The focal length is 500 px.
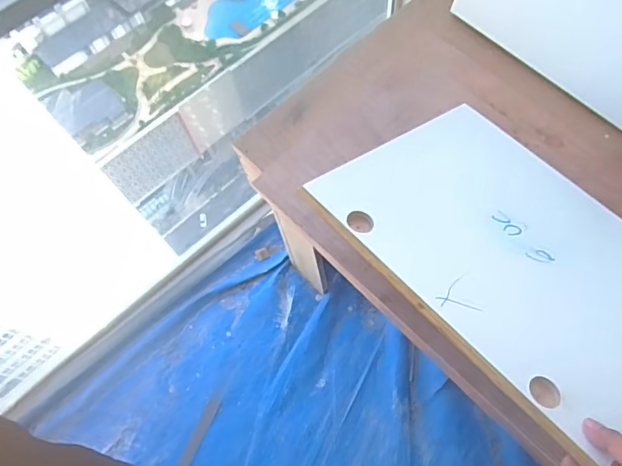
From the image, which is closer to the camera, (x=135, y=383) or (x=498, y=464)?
(x=498, y=464)

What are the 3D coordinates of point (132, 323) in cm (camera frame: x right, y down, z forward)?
(-50.0, 25.7, 142.8)

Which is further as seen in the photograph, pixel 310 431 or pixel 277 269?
pixel 277 269

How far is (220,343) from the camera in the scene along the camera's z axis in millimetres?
1393

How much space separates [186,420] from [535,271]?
1.037 m

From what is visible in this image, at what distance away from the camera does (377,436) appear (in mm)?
1263

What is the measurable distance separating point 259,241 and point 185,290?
0.254 meters

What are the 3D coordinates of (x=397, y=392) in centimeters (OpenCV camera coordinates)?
(22.7, 41.8, 129.3)

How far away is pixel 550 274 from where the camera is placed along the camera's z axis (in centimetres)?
64.6

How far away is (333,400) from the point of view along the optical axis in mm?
1314

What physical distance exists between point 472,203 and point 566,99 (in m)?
0.354

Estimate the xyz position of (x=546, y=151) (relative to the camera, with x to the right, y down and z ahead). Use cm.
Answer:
(40.6, -14.0, 84.7)

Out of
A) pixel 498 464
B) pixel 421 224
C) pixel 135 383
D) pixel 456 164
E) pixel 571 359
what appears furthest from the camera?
pixel 135 383

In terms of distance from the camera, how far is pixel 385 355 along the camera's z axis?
4.382 ft

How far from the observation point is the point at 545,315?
0.607 meters

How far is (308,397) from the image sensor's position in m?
1.314

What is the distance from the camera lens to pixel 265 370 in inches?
53.77

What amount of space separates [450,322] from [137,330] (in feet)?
3.563

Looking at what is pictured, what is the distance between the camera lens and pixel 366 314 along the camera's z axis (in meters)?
1.396

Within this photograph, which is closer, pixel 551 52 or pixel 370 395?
pixel 551 52

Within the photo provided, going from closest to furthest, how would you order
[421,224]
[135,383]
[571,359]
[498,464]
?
[571,359], [421,224], [498,464], [135,383]

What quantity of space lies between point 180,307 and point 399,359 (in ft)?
2.068

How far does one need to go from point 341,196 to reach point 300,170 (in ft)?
0.682
